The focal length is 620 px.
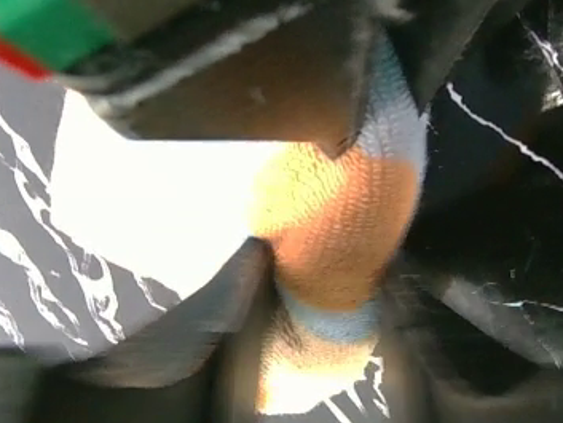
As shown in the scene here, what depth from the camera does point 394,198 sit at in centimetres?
11.0

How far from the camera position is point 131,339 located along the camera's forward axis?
0.295ft

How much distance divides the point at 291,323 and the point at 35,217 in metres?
0.189

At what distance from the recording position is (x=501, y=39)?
12.2 cm

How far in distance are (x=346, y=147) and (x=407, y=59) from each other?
1.7 cm

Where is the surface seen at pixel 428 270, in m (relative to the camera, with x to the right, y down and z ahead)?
(0.036, 0.015, 0.153)

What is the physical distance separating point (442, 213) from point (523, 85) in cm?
3.6

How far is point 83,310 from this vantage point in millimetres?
281

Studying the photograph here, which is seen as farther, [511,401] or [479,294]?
[479,294]

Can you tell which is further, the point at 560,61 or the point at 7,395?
the point at 560,61

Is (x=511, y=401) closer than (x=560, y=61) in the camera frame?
Yes

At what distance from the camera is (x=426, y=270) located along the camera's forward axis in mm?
153

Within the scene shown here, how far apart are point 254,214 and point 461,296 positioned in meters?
0.057

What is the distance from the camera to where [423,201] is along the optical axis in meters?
0.147

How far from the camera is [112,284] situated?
257mm

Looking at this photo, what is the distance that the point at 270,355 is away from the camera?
0.445 feet

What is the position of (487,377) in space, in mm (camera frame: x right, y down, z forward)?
(24, 19, 72)

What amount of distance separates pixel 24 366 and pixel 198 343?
0.051 metres

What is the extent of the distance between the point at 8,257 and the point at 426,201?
0.787ft

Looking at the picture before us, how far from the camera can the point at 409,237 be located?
6.04 inches

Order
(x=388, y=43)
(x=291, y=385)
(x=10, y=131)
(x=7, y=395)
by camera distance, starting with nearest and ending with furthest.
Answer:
(x=7, y=395), (x=388, y=43), (x=291, y=385), (x=10, y=131)

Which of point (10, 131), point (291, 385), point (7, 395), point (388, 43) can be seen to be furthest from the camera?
point (10, 131)

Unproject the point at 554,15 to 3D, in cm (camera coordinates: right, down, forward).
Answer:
(5.3, -3.8, 11.4)
